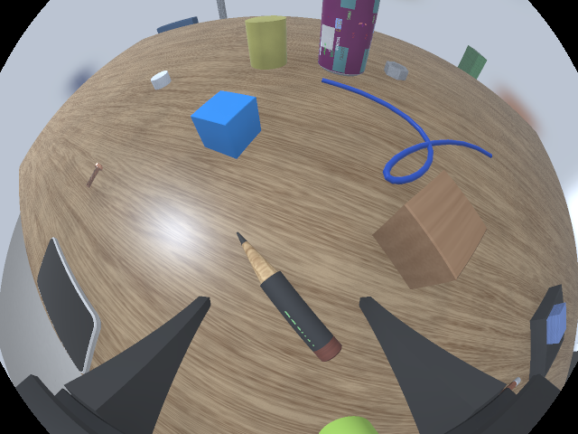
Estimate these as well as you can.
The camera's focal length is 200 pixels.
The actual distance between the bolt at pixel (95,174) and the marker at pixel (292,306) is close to 9.6 inches.
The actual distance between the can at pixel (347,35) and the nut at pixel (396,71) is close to 4.0 inches.
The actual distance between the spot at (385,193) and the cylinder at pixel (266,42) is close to 8.7 inches.
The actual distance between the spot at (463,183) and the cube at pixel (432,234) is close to 5.2 inches.
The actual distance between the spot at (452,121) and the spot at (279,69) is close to 9.6 inches.
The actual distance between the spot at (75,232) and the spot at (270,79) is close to 11.2 inches.
